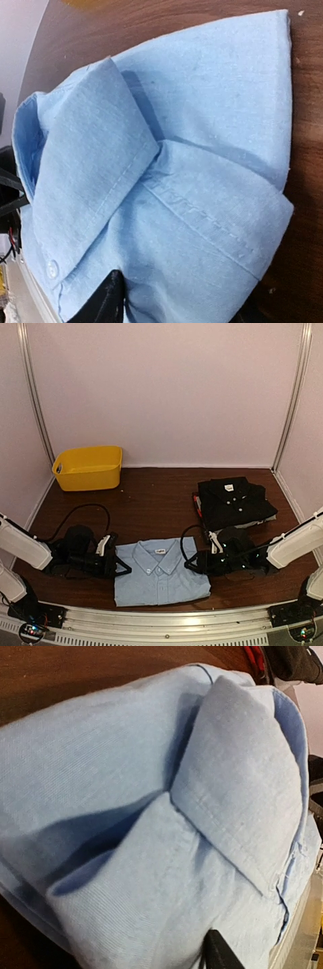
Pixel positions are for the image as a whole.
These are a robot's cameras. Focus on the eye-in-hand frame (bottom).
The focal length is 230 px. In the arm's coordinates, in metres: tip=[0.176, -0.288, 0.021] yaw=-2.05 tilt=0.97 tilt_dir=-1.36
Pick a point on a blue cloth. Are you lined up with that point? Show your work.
Blue cloth: pixel (152, 820)
Spot straight below the gripper: (173, 940)
Error right in the picture ≈ -0.020 m
Error up in the picture ≈ 0.050 m
Picture right, in the arm's axes = (cos(yaw), sin(yaw)) = (cos(-2.05), sin(-2.05)) = (-0.461, -0.887)
Picture up, in the arm's axes = (-sin(yaw), cos(yaw)) = (0.887, -0.461)
Move = error right * picture right + error up * picture up = -0.020 * (-0.461, -0.887) + 0.050 * (0.887, -0.461) = (0.054, -0.005) m
Goal = tip + move = (0.176, -0.288) + (0.054, -0.005) = (0.230, -0.293) m
Length of the move = sqrt(0.054^2 + (-0.005)^2) = 0.054 m
Lined up (within 0.02 m)? 0.054 >= 0.02, so no
